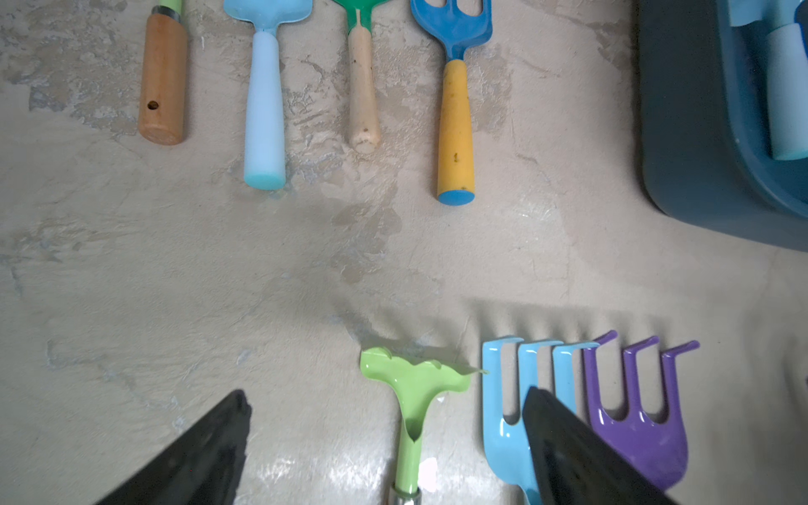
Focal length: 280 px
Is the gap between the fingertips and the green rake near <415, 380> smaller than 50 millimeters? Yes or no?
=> no
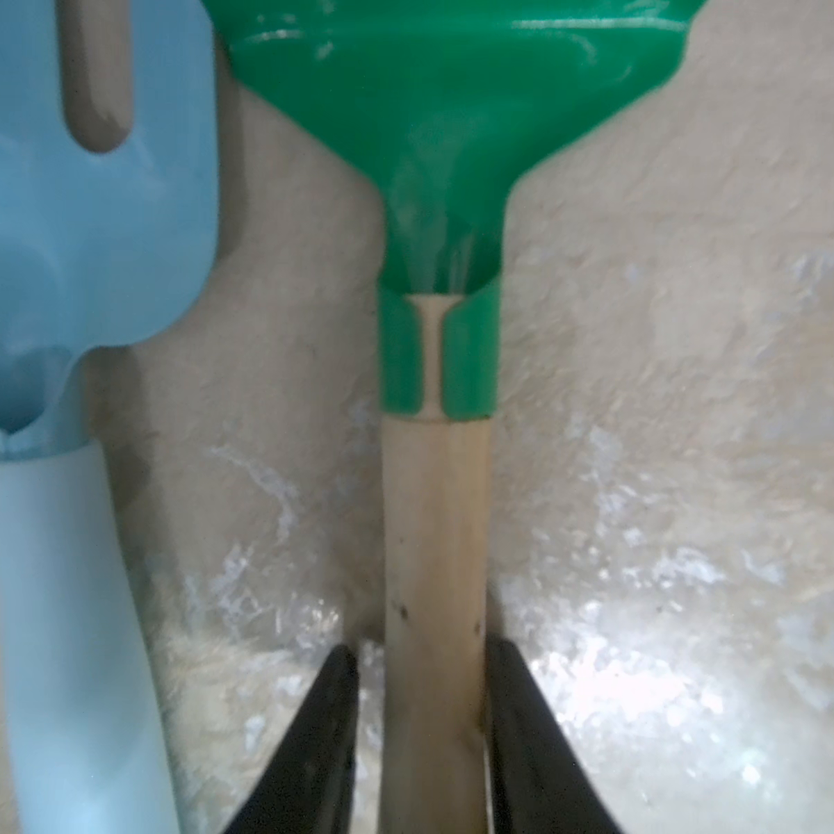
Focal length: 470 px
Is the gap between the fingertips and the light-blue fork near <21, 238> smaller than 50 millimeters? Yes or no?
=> no
